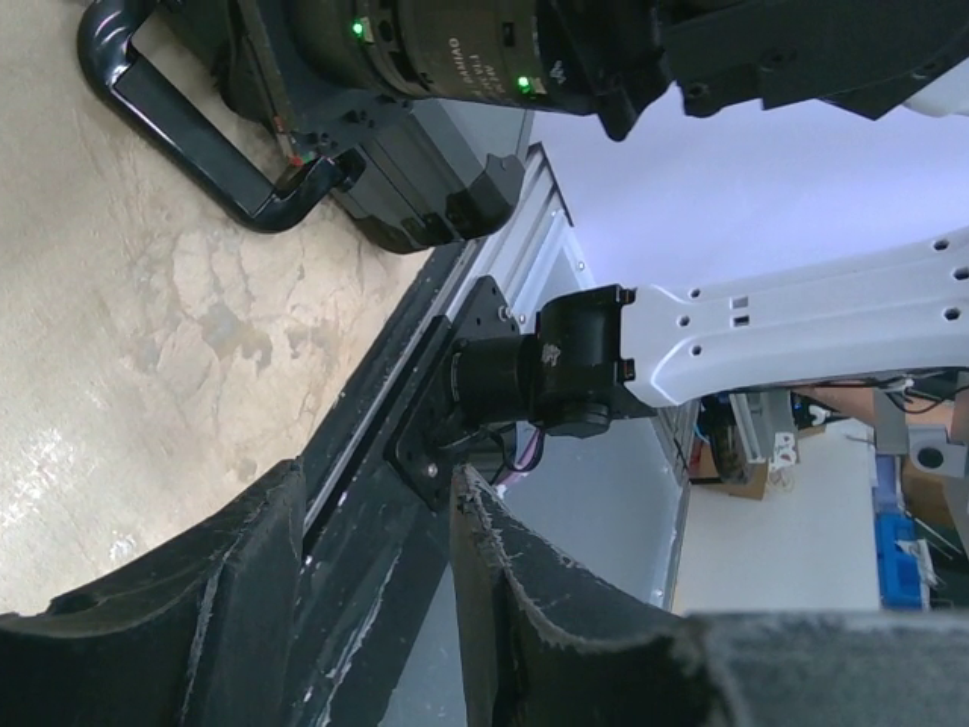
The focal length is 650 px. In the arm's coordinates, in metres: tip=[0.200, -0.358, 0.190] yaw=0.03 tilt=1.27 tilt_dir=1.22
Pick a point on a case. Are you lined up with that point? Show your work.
Case: pixel (427, 190)
Spot straight below the gripper: (37, 497)
Gap right in the picture ≈ 0.157 m
Gap up in the picture ≈ 0.180 m
Picture right, in the arm's axes = (cos(yaw), sin(yaw)) = (cos(0.03), sin(0.03)) = (1.000, 0.030)
Picture up, in the arm's axes = (-sin(yaw), cos(yaw)) = (-0.030, 1.000)
Move = gap right * picture right + gap up * picture up = 0.157 * (1.000, 0.030) + 0.180 * (-0.030, 1.000) = (0.152, 0.185) m
New position = tip + move = (0.200, -0.358) + (0.152, 0.185) = (0.352, -0.173) m
Distance to move = sqrt(0.152^2 + 0.185^2) = 0.239 m
Lined up (within 0.02 m)? 0.239 >= 0.02, so no
